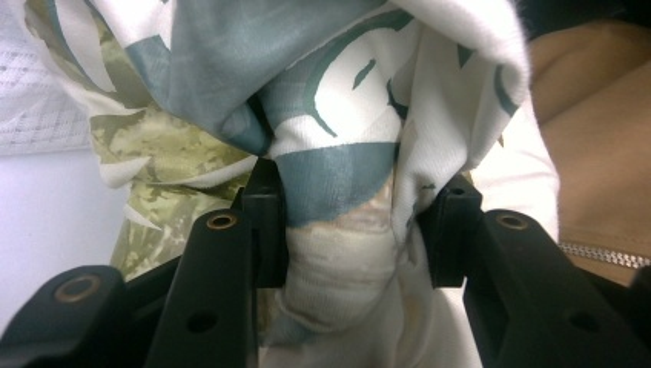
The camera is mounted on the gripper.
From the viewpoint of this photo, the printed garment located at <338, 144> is 78 mm away.
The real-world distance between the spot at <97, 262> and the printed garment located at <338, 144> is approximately 164 mm.
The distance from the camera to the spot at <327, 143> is 77 mm.
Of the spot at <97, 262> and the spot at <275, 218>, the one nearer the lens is the spot at <275, 218>.
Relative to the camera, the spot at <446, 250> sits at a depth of 85 mm.
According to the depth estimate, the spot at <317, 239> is 82 mm from the camera.
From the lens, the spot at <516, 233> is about 73 mm away.
